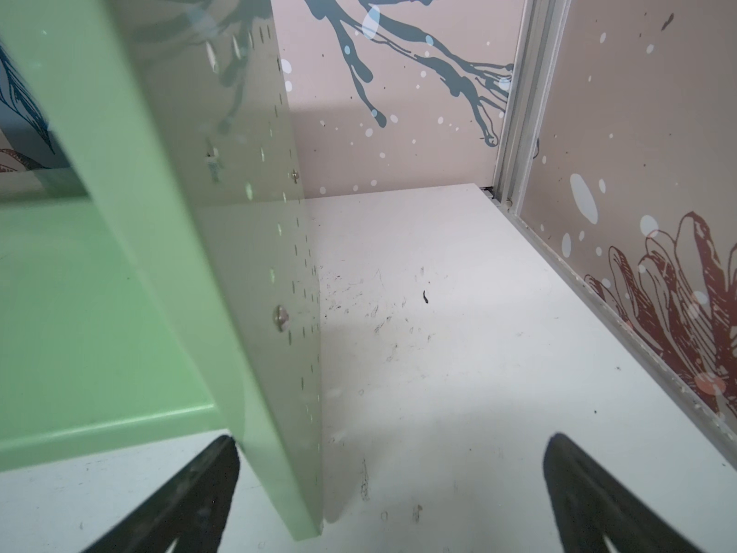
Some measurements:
<question>Do you think the surface at (664,113) or the surface at (286,28) is closer to the camera?</question>
<answer>The surface at (664,113)</answer>
<question>Which of the two, the surface at (370,485) or the surface at (696,29), is further from the camera?</question>
<answer>The surface at (696,29)</answer>
<question>Please report the distance between the lens and the surface at (539,532).</question>
<answer>Approximately 15.8cm</answer>
<question>What depth does the camera see the surface at (597,460) at?</question>
<answer>Approximately 18.0cm</answer>
<question>What is the true 3D distance from the surface at (597,460) to the surface at (370,485)?</question>
<answer>Approximately 13.8cm</answer>
